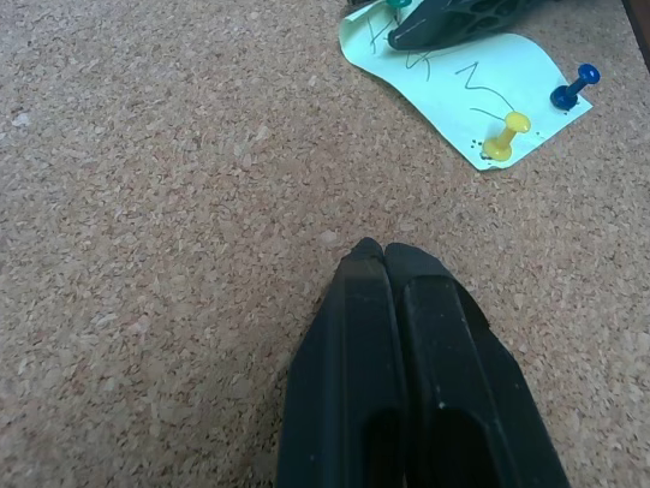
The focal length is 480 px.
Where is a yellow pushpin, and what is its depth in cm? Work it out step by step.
Pixel: (498, 149)
Endpoints: (490, 156), (526, 115)
Size in pixels = √((526 - 490)² + (156 - 115)²) = 55 px
Actual size ≈ 1.4 cm
Depth = focal length · actual size / size in pixels = 480 · 1.4 / 55 = 12.2 cm
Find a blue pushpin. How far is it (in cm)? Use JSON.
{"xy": [565, 95], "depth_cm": 14.0}
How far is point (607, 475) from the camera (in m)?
0.087
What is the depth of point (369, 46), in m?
0.148
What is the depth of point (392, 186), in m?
0.119
